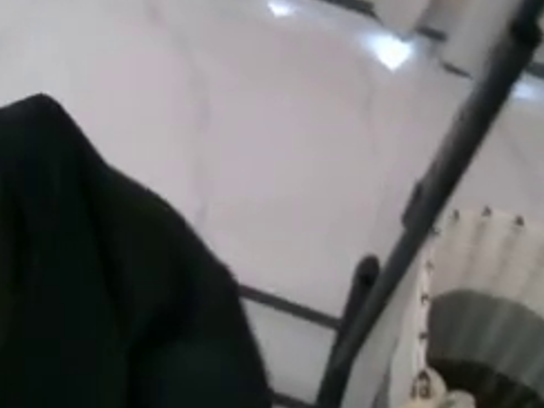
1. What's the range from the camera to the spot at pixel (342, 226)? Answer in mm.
1254 mm
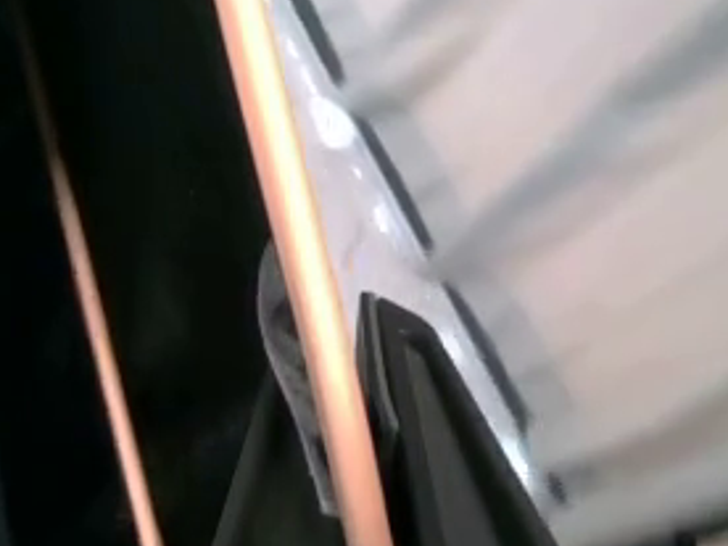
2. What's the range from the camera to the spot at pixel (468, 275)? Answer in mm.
1664 mm
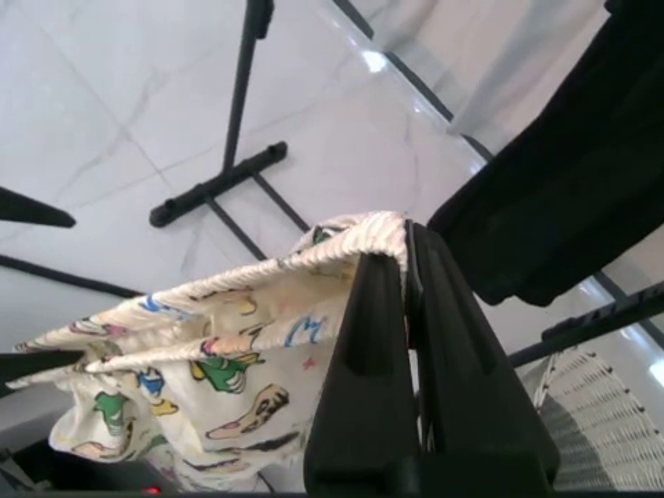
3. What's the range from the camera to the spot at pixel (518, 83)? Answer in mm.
1292 mm
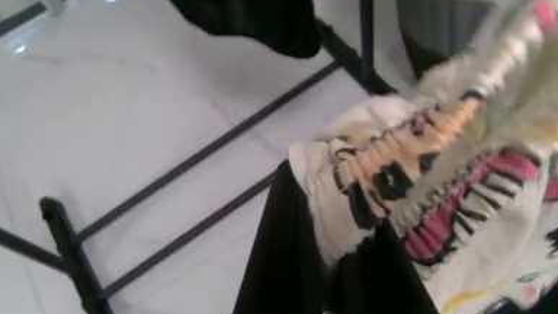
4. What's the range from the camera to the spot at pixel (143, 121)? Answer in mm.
1077 mm
